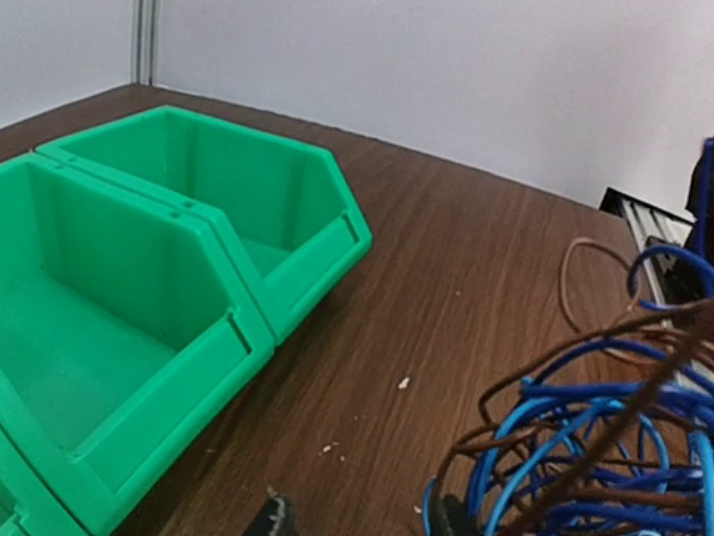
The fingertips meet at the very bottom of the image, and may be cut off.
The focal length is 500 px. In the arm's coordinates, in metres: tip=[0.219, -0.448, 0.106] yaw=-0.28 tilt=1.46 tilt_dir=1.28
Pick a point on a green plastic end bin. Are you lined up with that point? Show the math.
Green plastic end bin: pixel (275, 197)
Where the gripper would land, going straight down: below the picture
Error right in the picture ~ -0.053 m
Error up in the picture ~ 0.249 m
Picture right, in the arm's axes = (cos(yaw), sin(yaw)) = (cos(-0.28), sin(-0.28)) = (0.961, -0.276)
Picture up, in the arm's axes = (-sin(yaw), cos(yaw)) = (0.276, 0.961)
Move = error right * picture right + error up * picture up = -0.053 * (0.961, -0.276) + 0.249 * (0.276, 0.961) = (0.018, 0.254) m
New position = tip + move = (0.219, -0.448) + (0.018, 0.254) = (0.237, -0.194) m
Length of the move = sqrt(0.018**2 + 0.254**2) = 0.255 m
Lined up (within 0.02 m)? 0.255 >= 0.02, so no
